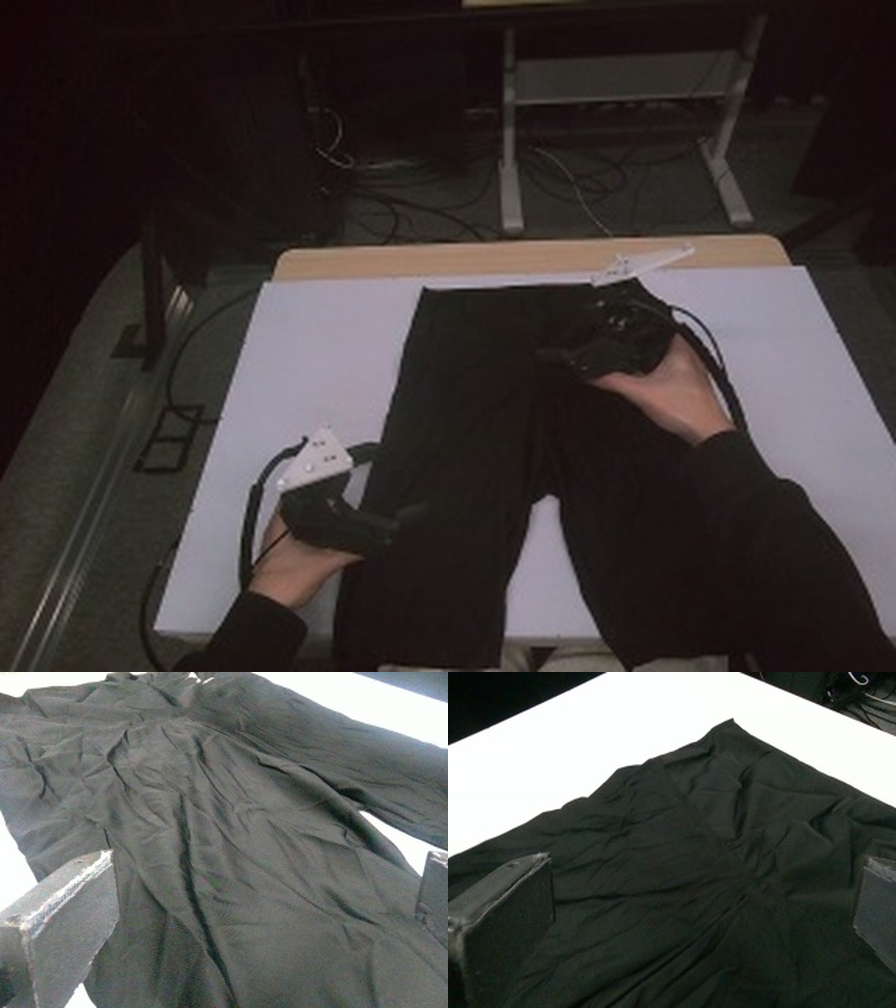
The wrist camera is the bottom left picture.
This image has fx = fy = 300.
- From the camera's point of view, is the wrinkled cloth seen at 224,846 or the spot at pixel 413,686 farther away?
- The spot at pixel 413,686 is further away.
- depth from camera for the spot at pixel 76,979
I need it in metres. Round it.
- I'd estimate 0.07 m.
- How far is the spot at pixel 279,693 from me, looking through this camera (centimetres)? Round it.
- Its depth is about 39 cm.
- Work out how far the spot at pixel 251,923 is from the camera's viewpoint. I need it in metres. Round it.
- That's 0.16 m.
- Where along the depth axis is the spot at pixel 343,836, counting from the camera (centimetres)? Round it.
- It's 21 cm away.
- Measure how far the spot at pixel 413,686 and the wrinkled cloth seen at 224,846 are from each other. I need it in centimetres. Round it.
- It's about 49 cm.
